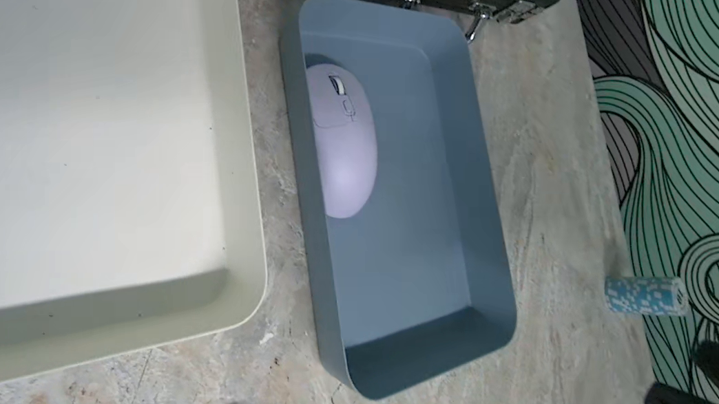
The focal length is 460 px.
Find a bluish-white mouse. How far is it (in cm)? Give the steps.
Position in the image: (343, 115)
Opposite edges: (314, 143), (375, 134)
Size in pixels = √((375 − 314)² + (143 − 134)²) = 62 px
Physical size ≈ 4.6 cm
Distance from the camera = focal length × physical size ÷ size in pixels = 460 × 4.6 ÷ 62 = 34.1 cm
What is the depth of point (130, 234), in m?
0.27
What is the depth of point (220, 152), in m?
0.31
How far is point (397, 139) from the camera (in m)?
0.41
